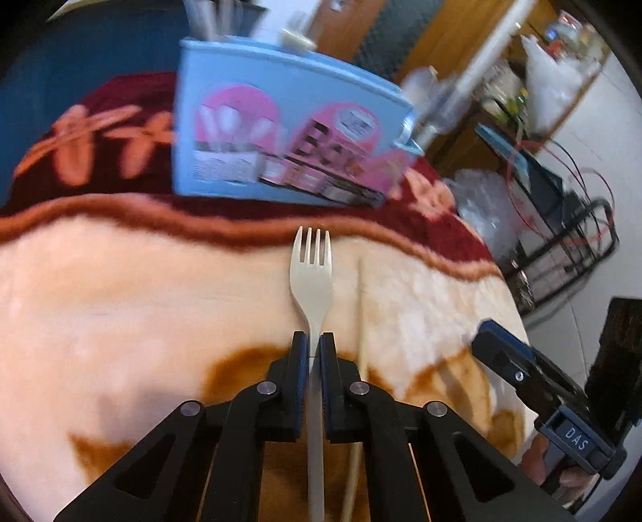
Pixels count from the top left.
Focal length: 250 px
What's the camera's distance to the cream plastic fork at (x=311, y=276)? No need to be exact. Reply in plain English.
The camera is separated from the cream plastic fork at (x=311, y=276) by 140 millimetres.
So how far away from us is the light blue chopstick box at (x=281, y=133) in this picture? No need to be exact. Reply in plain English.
Relative to the camera, the light blue chopstick box at (x=281, y=133) sits at a depth of 131 millimetres.
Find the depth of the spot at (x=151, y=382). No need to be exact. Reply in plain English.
Along the camera's viewing axis, the spot at (x=151, y=382) is 89 millimetres out.
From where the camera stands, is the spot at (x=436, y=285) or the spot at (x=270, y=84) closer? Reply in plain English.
Of the spot at (x=436, y=285) and the spot at (x=270, y=84), the one in front from the camera's view is the spot at (x=270, y=84).
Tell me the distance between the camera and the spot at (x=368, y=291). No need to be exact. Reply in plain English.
The z-distance from the camera to the spot at (x=368, y=291) is 163 millimetres.
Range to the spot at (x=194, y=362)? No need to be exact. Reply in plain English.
The estimated depth of the spot at (x=194, y=362) from the camera is 102 millimetres.
